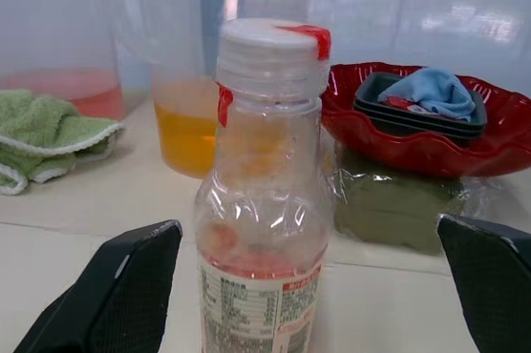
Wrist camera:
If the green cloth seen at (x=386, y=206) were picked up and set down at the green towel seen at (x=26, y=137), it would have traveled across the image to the left.
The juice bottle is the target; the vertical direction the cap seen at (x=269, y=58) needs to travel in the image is down.
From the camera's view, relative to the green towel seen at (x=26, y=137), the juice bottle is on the right.
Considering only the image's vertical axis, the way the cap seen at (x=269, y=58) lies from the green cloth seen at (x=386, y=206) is up.
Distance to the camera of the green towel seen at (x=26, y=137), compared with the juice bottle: farther.
